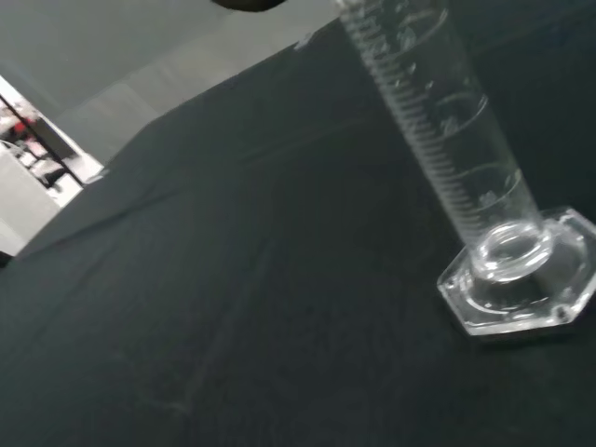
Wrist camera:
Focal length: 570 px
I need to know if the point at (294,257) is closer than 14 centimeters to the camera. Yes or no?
No.

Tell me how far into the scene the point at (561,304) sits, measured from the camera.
18.9 centimeters.

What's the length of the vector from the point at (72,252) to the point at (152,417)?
35.7 centimeters.

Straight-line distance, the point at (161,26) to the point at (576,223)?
182.9 centimeters.

